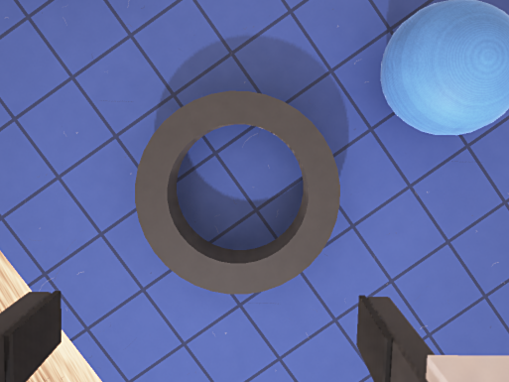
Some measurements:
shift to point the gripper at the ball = right: 98 mm, then up: 77 mm
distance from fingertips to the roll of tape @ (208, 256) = 106 mm
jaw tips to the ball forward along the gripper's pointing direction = 63 mm
